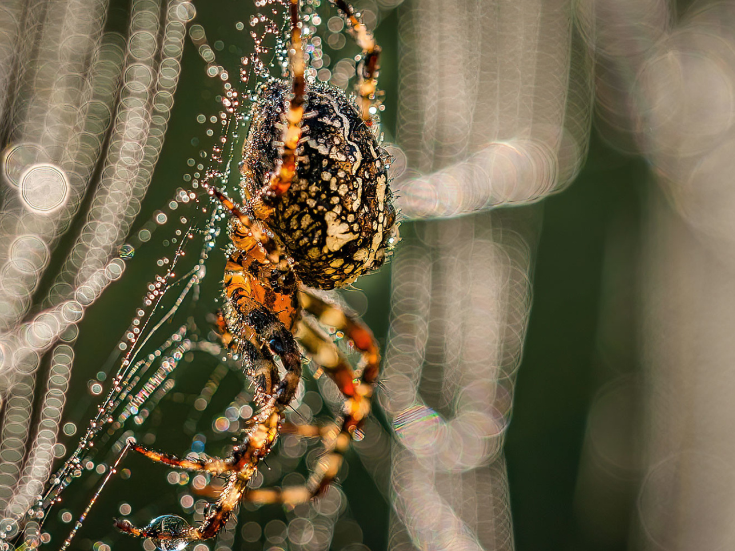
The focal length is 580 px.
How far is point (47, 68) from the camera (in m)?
0.042
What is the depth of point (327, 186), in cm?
3.0
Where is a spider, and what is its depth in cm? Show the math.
Pixel: (291, 272)
Edges: (212, 536), (348, 9)
Size in the image = √((348 - 212)² + (536 - 9)²) = 544 px
Actual size ≈ 3.0 cm
Distance from the camera = focal length · actual size / size in the image = 580 · 3.0 / 544 = 3.2 cm
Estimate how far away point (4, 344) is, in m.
0.041
